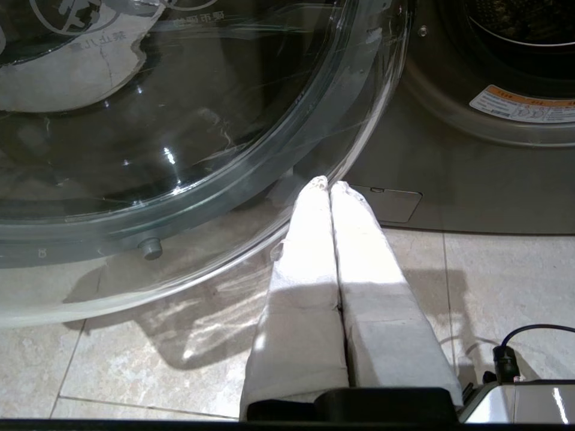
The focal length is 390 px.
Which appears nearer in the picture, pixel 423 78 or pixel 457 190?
pixel 423 78

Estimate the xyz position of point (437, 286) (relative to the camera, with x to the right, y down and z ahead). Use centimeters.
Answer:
(29.0, 13.8, 74.6)

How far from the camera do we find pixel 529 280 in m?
0.751

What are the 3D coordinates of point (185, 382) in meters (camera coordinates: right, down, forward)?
(-0.175, 0.286, 0.660)

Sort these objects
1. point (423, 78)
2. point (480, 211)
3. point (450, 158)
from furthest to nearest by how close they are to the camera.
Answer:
point (480, 211), point (450, 158), point (423, 78)

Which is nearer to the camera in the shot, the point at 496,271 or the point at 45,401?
the point at 45,401

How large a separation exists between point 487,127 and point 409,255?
12.38 inches

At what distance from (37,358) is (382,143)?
0.695 m

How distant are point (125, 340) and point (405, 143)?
1.924ft

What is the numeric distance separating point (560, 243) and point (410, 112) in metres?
0.520

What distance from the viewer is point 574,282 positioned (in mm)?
748

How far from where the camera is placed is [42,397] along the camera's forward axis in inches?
25.62

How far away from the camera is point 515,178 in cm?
62.6

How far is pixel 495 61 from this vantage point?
47.8 cm

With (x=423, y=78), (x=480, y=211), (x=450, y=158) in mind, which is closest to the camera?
(x=423, y=78)

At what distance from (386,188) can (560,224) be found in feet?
1.228

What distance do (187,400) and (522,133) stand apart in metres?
0.667

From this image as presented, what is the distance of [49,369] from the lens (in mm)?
674

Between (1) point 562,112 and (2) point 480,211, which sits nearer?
(1) point 562,112

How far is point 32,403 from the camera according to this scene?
2.122 feet

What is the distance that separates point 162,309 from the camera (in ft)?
2.381

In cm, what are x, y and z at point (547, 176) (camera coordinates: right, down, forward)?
(41.7, -6.3, 61.6)

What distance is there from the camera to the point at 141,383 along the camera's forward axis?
2.166ft
